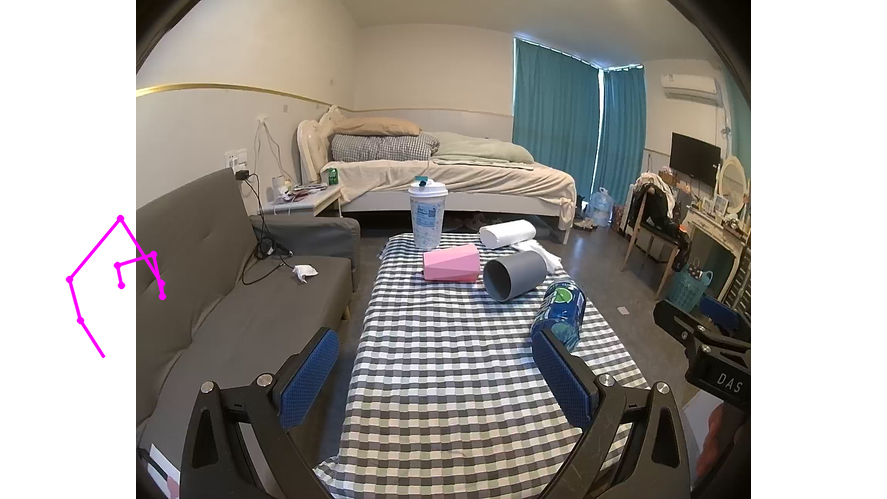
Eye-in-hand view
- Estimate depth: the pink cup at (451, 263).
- About 40.3 cm from the camera.
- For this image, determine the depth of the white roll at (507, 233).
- I'd estimate 54.6 cm.
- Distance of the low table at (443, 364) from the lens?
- 26.9 cm, roughly.
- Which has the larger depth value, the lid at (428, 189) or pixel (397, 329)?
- The lid at (428, 189) is further.
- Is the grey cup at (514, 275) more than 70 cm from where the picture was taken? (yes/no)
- no
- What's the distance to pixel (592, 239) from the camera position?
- 202.1 cm.
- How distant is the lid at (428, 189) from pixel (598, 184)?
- Roughly 382.6 cm.
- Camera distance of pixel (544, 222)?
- It's roughly 210.8 cm from the lens.
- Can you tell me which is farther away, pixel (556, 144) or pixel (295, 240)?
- Pixel (556, 144), by depth.
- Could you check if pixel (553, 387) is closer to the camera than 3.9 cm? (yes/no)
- no
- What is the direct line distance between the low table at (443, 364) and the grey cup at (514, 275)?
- About 17.4 cm, straight-line.
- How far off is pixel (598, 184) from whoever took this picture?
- I'd estimate 299.9 cm.
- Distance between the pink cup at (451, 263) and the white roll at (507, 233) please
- I get 21.4 cm.
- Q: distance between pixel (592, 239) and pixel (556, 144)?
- Looks like 171.3 cm.
